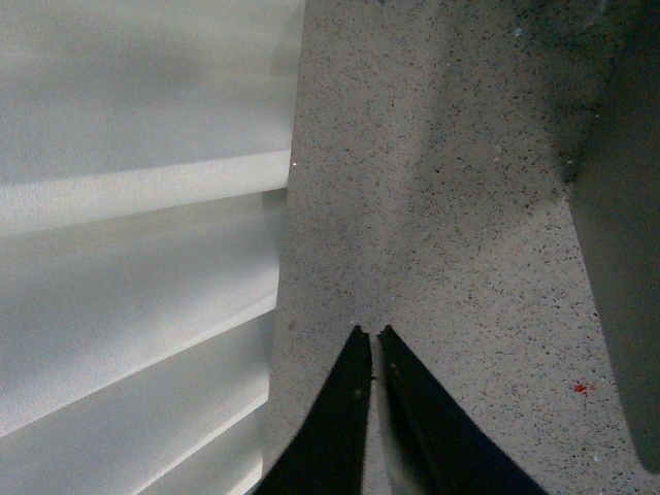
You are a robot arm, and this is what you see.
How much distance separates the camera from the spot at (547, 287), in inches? 10 inches
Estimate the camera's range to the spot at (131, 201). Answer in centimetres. 28 centimetres
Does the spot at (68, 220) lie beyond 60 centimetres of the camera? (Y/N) N
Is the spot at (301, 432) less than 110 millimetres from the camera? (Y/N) Y
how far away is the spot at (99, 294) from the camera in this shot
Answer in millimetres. 300 millimetres
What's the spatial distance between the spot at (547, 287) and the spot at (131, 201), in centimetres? 28 centimetres
